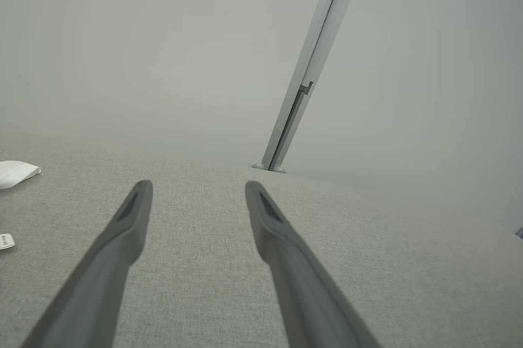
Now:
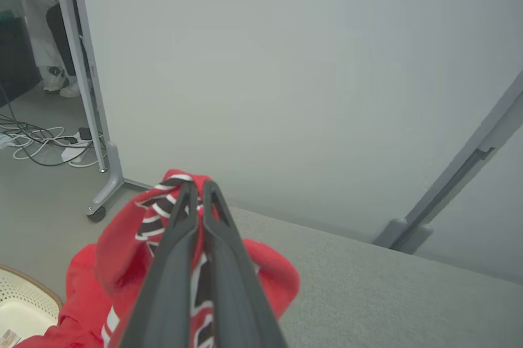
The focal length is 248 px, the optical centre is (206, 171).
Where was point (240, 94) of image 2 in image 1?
[93, 38]
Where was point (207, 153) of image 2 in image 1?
[65, 113]
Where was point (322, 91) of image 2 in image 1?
[171, 35]
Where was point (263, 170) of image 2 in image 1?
[129, 129]
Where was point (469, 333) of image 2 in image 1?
[293, 201]
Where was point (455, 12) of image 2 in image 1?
out of view
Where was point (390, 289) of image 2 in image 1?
[223, 177]
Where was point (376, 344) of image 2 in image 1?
[197, 210]
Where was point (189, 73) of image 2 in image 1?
[34, 13]
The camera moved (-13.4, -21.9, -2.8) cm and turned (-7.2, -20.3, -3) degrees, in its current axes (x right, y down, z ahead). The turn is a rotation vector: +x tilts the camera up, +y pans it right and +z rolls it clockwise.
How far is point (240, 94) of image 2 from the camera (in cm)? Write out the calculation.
Match in image 1: (93, 38)
Lens distortion: small
With the camera's turn undone = (93, 38) rotated by (7.2, 20.3, 3) degrees = (191, 5)
Shift in y = 5 - 94 = -89 px
Pixels from centre = 5 - 171 = -166 px
Depth = (focal length * move down - pixels from centre * move ahead) / shift = (248 * (-21.9) - (-166) * (-2.8)) / (-89) = (-5431.2 - 464.8) / (-89) = -5896 / (-89) = 66.2 cm
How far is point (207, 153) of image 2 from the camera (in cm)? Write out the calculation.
Match in image 1: (65, 113)
Lens distortion: small
With the camera's turn undone = (65, 113) rotated by (7.2, 20.3, 3) degrees = (166, 83)
Shift in y = 83 - 153 = -70 px
Pixels from centre = 83 - 171 = -88 px
Depth = (focal length * move down - pixels from centre * move ahead) / shift = (248 * (-21.9) - (-88) * (-2.8)) / (-70) = (-5431.2 - 246.4) / (-70) = -5677.6 / (-70) = 81.1 cm
